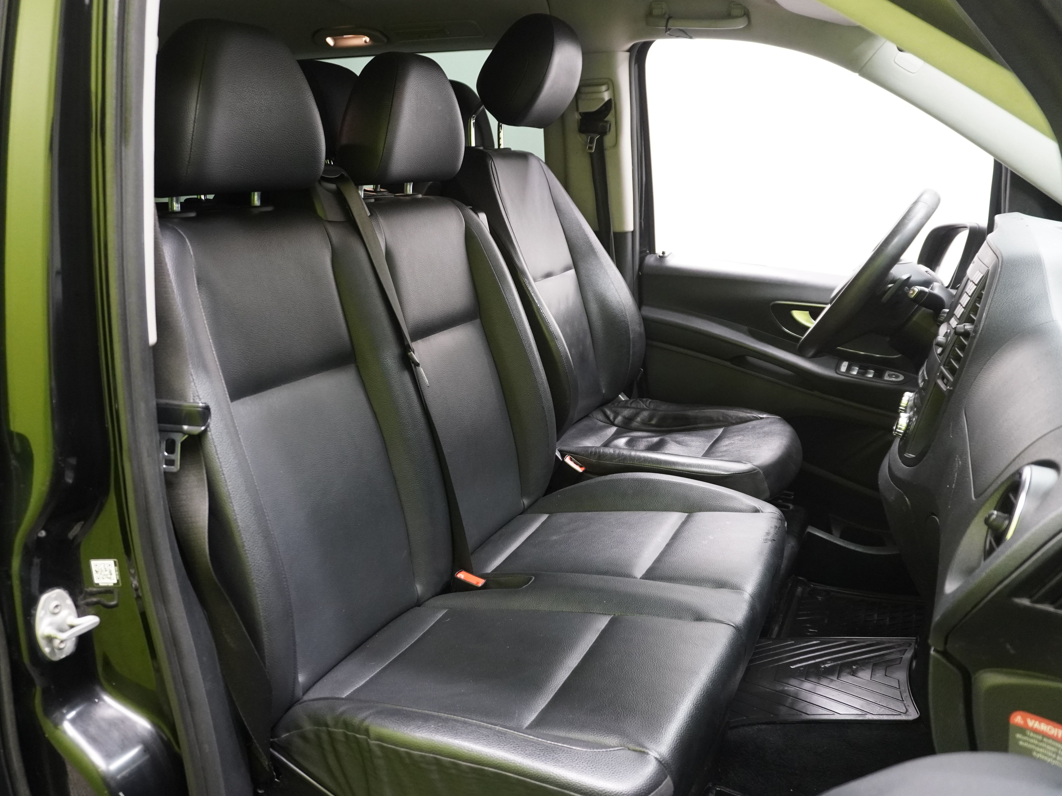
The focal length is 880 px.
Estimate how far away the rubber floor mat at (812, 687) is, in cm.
150.9
